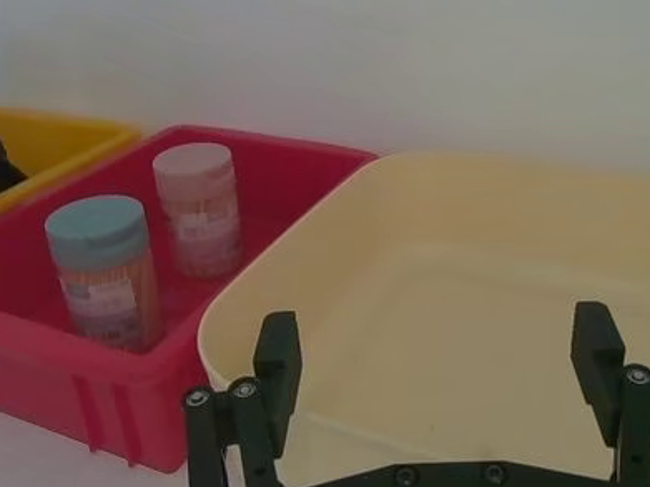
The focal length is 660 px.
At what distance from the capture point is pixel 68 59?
1.836 feet

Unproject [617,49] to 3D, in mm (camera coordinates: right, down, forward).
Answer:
(178, -118, 372)

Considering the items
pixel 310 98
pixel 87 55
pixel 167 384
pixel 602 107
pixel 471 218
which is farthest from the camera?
pixel 87 55

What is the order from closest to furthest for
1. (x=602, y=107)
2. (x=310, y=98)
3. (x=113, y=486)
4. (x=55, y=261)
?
(x=113, y=486) → (x=55, y=261) → (x=602, y=107) → (x=310, y=98)

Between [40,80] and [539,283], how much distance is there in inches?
17.61

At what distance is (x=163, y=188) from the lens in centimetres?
42.5

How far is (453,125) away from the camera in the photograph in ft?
1.474

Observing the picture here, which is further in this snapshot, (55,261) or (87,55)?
(87,55)

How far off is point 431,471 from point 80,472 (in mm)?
264

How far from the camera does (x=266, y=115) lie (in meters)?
0.511

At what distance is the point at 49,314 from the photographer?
42.4cm

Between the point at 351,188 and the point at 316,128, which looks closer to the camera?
the point at 351,188

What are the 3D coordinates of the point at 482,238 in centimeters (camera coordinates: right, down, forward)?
(11.0, -0.3, 44.8)

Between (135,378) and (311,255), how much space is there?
4.92 inches

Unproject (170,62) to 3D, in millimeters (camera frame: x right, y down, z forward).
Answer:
(-121, -143, 522)

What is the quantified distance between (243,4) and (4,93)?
0.872 feet

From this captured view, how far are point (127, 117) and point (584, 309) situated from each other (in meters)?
0.481

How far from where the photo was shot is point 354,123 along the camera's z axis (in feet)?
1.583

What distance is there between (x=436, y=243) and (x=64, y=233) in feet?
0.776

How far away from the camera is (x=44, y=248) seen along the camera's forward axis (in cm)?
42.7

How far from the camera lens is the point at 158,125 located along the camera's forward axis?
556 mm

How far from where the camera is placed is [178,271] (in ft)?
1.514
